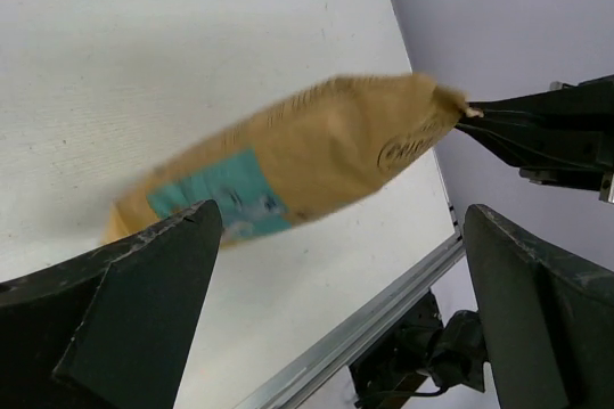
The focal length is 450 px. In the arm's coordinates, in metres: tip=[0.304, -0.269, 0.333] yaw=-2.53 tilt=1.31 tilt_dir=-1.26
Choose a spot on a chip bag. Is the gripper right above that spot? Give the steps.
Chip bag: pixel (285, 158)
Spot straight below the gripper: (52, 257)
Gap right in the image ~ 0.052 m
Gap up in the image ~ 0.050 m
Image right, in the arm's axes = (cos(yaw), sin(yaw)) = (cos(-2.53), sin(-2.53)) = (-0.819, -0.574)
Image up, in the arm's axes = (-sin(yaw), cos(yaw)) = (0.574, -0.819)
Move = gap right * image right + gap up * image up = 0.052 * (-0.819, -0.574) + 0.050 * (0.574, -0.819) = (-0.014, -0.071) m
Goal = tip + move = (0.304, -0.269) + (-0.014, -0.071) = (0.290, -0.340) m
Length of the move = sqrt((-0.014)**2 + (-0.071)**2) = 0.072 m
Lined up (within 0.02 m)? 0.072 >= 0.02, so no
